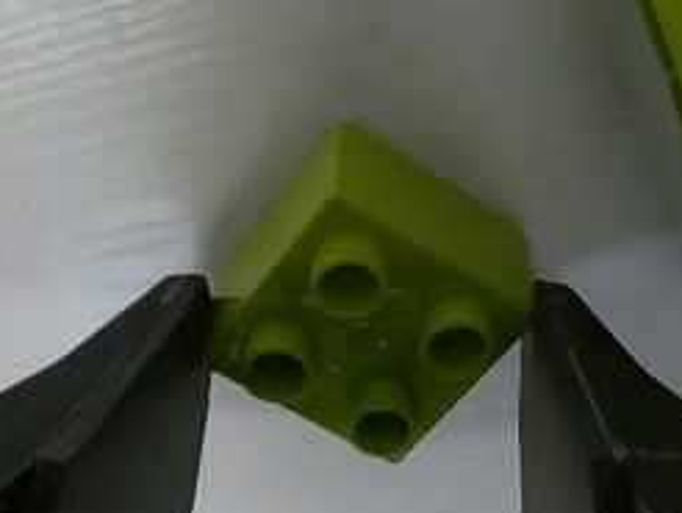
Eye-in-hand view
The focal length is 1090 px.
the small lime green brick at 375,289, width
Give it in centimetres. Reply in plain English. It's about 3.6 cm across.
